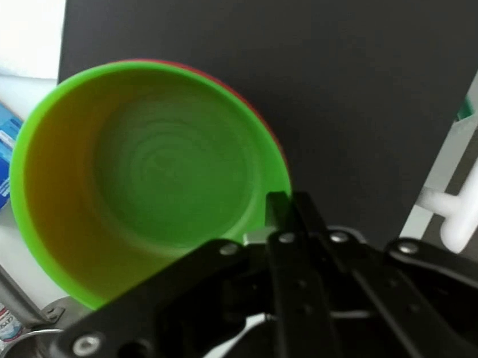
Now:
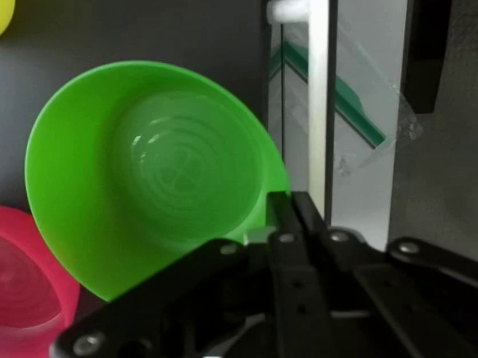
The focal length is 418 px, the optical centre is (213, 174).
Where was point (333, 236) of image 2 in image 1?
on the gripper
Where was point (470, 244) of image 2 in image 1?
hidden
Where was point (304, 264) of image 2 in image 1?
on the gripper
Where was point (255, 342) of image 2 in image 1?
on the gripper
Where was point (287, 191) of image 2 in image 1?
on the gripper
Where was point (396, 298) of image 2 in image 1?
on the gripper
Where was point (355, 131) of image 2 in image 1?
hidden
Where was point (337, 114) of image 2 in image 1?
hidden
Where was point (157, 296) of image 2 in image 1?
on the gripper
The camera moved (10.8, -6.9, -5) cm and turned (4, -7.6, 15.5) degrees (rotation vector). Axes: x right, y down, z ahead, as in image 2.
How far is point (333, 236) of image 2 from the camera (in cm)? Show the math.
Match in image 1: it moves with the camera, so can't triangulate
Estimated depth ~ 12.8 cm
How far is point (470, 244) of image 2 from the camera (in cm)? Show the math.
Match in image 1: hidden, so can't triangulate
Estimated depth ~ 126.6 cm
